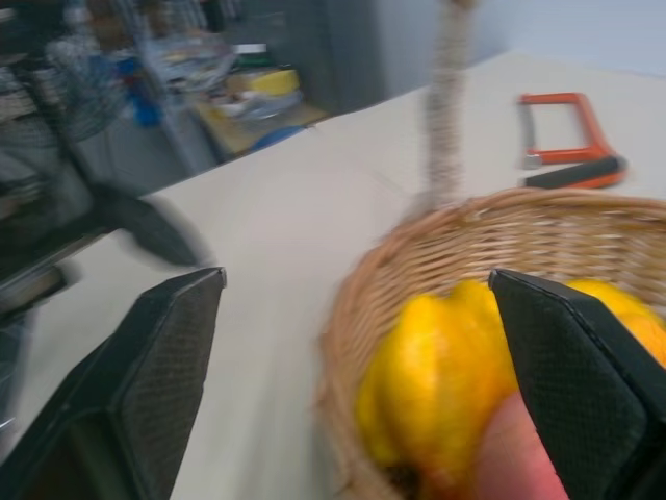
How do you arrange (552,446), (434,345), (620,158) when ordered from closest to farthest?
(552,446)
(434,345)
(620,158)

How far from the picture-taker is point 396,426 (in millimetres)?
172

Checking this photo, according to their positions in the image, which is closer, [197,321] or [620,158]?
[197,321]

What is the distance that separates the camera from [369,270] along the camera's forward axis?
0.676ft

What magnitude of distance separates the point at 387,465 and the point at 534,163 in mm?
370

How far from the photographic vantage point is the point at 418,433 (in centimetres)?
16.6

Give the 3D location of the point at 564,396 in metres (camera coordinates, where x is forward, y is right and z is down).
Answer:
(0.072, 0.042, 0.026)

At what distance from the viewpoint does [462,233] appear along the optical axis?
9.33 inches

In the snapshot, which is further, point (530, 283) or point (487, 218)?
point (487, 218)

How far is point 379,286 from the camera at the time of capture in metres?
0.21

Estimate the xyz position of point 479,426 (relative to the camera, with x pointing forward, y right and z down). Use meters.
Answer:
(0.164, 0.061, 0.071)

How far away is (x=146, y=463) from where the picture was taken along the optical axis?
2.41 inches

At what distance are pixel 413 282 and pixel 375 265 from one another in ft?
0.11

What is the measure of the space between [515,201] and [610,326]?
177mm

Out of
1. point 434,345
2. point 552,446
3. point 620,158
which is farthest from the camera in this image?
point 620,158

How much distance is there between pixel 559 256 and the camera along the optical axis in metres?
0.25

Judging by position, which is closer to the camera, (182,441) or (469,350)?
(182,441)

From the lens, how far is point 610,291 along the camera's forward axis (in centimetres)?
20.8

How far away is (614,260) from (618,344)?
0.21m

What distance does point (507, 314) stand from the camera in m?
0.10

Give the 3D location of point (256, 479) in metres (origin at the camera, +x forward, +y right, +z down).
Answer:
(0.230, -0.040, 0.130)

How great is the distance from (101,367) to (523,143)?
0.51 m
